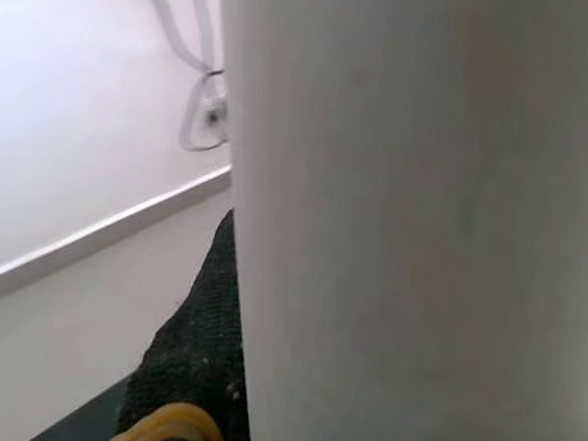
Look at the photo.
The surface at (193, 419) sits 7 cm from the camera.
The depth of the surface at (582, 417) is 6 cm.
Between the surface at (162, 421) and the surface at (520, 306), the more distant from the lens is the surface at (162, 421).
Looking through the camera, the surface at (410, 367) is about 5 cm away.
